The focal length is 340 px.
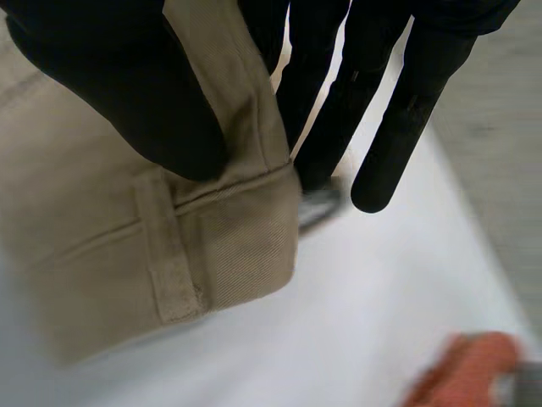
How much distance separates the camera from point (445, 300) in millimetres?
283

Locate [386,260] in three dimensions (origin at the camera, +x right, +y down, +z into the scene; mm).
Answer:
(92, 46, 257)

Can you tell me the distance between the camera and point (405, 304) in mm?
254

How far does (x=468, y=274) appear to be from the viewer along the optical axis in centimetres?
31.6

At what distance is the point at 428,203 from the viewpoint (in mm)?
313

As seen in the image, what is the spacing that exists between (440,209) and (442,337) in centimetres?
11.8

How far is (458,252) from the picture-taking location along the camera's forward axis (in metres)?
0.317

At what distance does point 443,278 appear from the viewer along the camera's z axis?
0.953 feet

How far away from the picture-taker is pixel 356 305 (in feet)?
0.746

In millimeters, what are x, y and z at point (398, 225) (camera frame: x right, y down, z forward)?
(109, 21, 277)

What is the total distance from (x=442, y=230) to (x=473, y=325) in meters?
0.088

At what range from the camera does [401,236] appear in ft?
0.904

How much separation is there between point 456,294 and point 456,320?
22 millimetres

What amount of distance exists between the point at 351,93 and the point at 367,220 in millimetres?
143

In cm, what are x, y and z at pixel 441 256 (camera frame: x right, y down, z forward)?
(15.6, 5.0, 29.8)

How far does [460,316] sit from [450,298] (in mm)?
18

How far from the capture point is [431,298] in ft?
0.898
